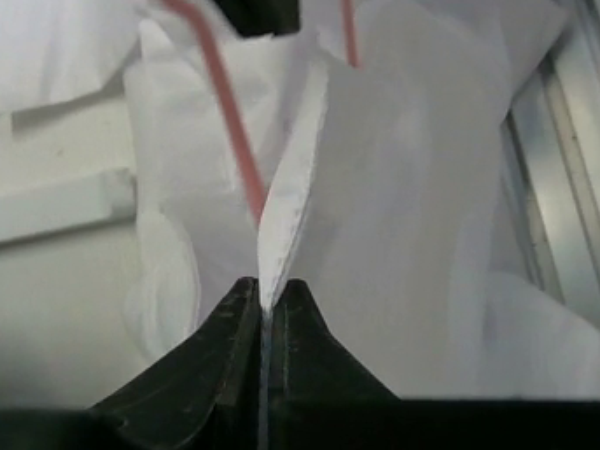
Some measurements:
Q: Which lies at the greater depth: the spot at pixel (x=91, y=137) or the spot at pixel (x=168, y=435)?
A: spot at pixel (x=91, y=137)
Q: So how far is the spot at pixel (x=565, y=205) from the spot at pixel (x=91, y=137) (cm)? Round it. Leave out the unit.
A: 29
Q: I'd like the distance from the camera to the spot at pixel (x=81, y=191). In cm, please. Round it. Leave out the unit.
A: 42
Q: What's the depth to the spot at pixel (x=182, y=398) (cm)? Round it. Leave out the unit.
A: 8
